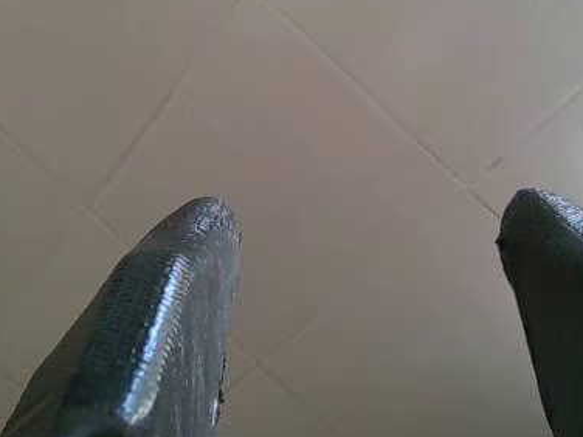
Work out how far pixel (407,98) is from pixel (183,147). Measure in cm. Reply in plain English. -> It comes to 18.2 centimeters.
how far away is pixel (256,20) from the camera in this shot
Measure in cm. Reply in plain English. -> Maybe 44.2 centimeters.
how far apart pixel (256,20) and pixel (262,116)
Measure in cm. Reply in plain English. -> That's roughly 7.1 centimeters.
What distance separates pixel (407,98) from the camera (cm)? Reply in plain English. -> Estimated at 42.5 centimeters.
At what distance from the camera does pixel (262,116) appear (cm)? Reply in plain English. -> 46.7 centimeters.
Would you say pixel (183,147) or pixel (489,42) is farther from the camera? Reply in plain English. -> Pixel (183,147) is more distant.
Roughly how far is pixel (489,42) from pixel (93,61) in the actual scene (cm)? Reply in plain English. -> Roughly 30.9 centimeters in a straight line.
